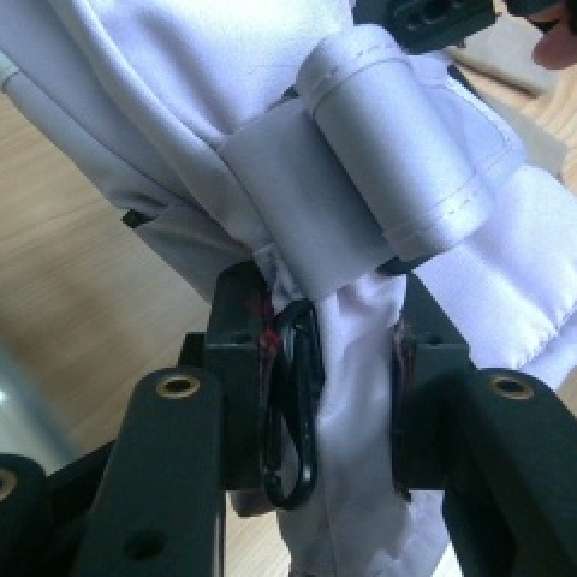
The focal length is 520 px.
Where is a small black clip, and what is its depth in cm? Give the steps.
Pixel: (294, 381)
Edges: (287, 508), (298, 302)
Size in the image = sqrt((298 - 287)**2 + (508 - 302)**2) = 206 px
Physical size ~ 3.3 cm
Distance = focal length * physical size / size in the image = 520 * 3.3 / 206 = 8.3 cm
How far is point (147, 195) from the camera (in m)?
0.100
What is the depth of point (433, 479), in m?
0.082
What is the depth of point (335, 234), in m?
0.081
